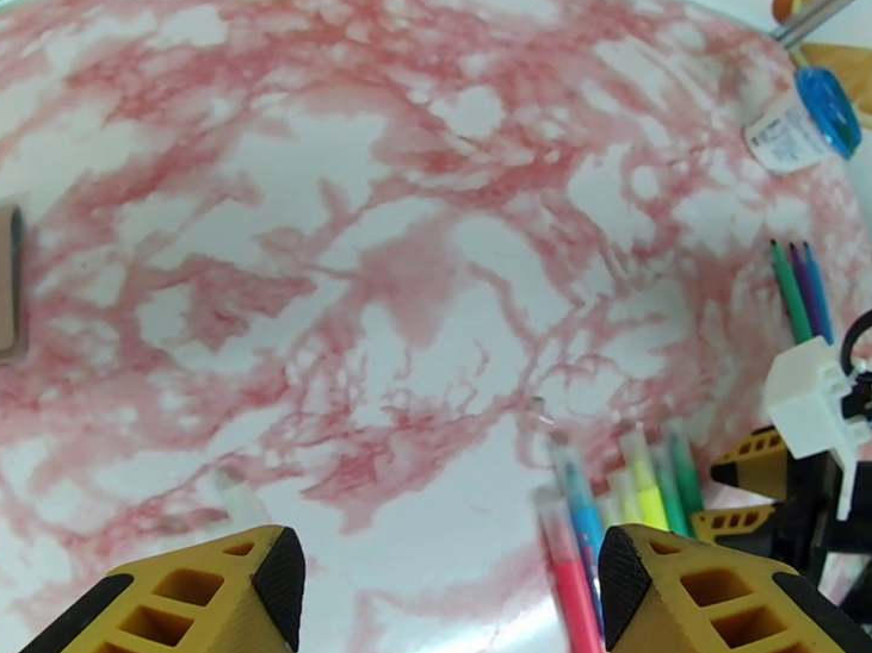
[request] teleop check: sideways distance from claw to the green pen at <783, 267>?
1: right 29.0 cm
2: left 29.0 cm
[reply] 1
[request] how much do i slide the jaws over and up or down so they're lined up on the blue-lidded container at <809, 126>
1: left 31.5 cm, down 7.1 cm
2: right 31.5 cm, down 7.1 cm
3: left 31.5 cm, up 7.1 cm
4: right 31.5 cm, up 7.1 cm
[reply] 4
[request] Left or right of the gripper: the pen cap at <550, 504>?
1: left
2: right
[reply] 2
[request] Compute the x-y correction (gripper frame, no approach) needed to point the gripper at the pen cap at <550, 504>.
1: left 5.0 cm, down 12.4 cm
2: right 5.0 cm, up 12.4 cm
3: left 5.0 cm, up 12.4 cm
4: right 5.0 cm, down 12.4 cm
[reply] 4
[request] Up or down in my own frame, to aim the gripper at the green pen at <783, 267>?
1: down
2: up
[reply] 1
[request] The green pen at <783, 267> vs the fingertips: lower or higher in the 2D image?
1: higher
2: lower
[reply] 1
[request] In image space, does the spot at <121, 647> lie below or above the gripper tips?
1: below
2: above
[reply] 1
